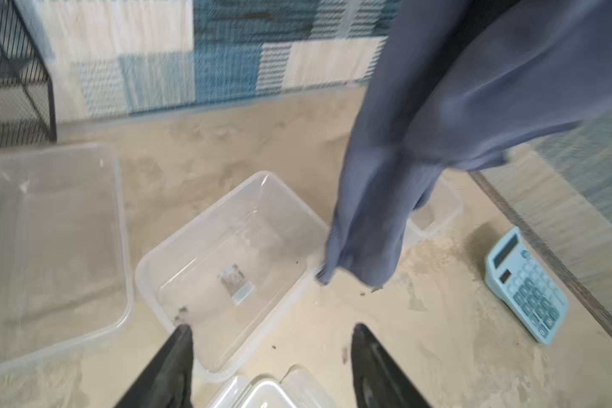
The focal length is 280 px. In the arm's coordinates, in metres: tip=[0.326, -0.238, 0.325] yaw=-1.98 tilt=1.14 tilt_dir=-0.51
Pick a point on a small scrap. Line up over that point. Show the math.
Small scrap: at (236, 279)
Spot straight below the gripper: (219, 390)
Error right in the picture ≈ 0.011 m
Error up in the picture ≈ 0.123 m
Picture right, in the arm's axes = (cos(yaw), sin(yaw)) = (cos(-1.98), sin(-1.98)) = (-0.398, -0.917)
Picture up, in the arm's axes = (-sin(yaw), cos(yaw)) = (0.917, -0.398)
Move = error right · picture right + error up · picture up = 0.011 · (-0.398, -0.917) + 0.123 · (0.917, -0.398) = (0.108, -0.059) m
Target = tip + move = (0.326, -0.238) + (0.108, -0.059) = (0.434, -0.297) m
Length of the move = √(0.108² + (-0.059)²) = 0.123 m
Lined up already (within 0.02 m)? 0.123 ≥ 0.02, so no
